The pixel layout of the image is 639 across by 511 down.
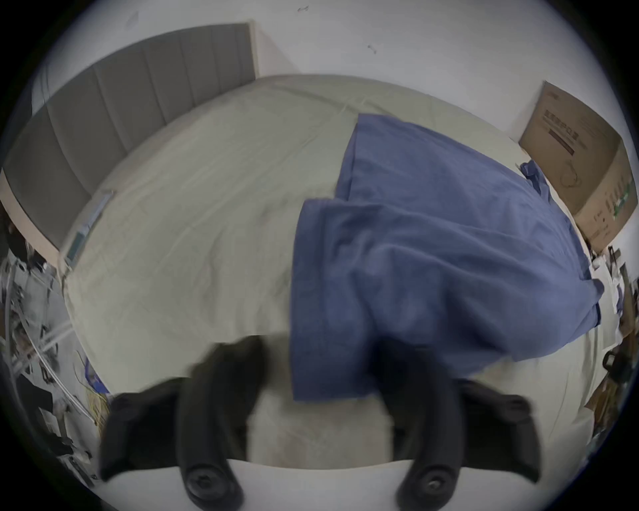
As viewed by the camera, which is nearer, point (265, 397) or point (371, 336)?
point (265, 397)

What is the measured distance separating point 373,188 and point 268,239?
110 millimetres

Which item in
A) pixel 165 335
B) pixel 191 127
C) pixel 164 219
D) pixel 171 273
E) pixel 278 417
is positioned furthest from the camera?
pixel 191 127

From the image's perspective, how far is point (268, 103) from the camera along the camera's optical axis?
1.098 feet

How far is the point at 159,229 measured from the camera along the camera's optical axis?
155mm

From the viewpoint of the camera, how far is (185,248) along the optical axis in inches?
5.62

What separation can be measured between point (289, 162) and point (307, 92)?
1.268 feet

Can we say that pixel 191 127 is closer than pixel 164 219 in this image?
No

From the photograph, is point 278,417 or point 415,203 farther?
point 415,203

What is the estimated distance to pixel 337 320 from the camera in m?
0.129

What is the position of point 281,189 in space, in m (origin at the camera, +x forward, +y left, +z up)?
(0.175, 0.038, 0.065)

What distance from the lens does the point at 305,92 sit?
38.4 cm

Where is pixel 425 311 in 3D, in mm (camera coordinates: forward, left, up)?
(135, -86, -45)

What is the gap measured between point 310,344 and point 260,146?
244 mm

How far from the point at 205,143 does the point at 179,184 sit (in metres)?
0.113

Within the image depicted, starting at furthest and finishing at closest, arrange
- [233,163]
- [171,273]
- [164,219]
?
[233,163]
[164,219]
[171,273]

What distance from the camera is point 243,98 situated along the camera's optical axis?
1.288 ft

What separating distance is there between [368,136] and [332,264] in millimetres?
207

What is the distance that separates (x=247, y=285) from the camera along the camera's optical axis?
0.417ft

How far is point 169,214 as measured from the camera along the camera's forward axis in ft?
0.541

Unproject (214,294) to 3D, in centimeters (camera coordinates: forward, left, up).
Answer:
(12.3, 7.7, -2.8)

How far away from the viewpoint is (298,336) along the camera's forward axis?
125 mm

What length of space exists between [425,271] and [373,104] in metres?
0.417
